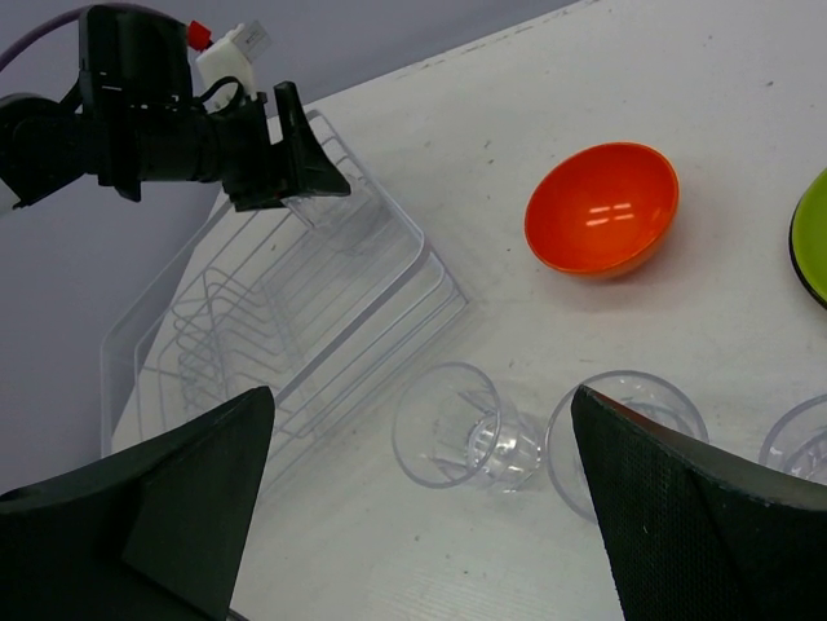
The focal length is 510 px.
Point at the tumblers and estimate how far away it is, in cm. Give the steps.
Pixel: (461, 426)
Edge pixels: (465, 483), (470, 364)
Size in pixels = √((470 − 465)² + (483 − 364)²) = 119 px
Physical size ≈ 9.7 cm
Depth = focal length × physical size / size in pixels = 510 × 9.7 / 119 = 41.6 cm
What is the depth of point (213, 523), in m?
0.105
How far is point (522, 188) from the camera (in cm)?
49.6
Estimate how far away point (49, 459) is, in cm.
73.1
